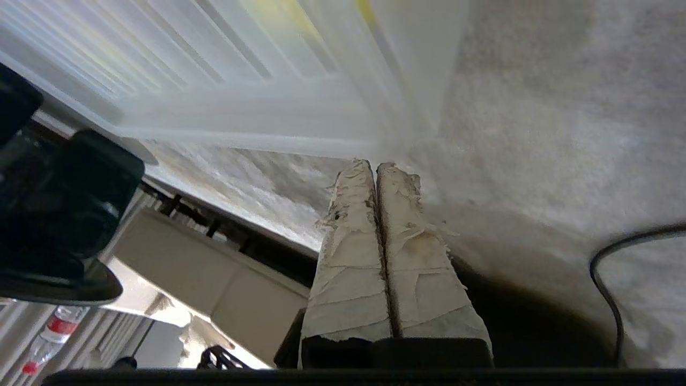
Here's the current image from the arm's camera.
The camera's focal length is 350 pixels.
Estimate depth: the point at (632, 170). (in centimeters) Around 17.5 centimetres
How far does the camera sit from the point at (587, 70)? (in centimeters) Around 14.0 centimetres
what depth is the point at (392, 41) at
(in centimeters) Around 16.3 centimetres
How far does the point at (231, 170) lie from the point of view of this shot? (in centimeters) Around 64.9 centimetres
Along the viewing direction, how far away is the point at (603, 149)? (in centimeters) Around 17.2 centimetres
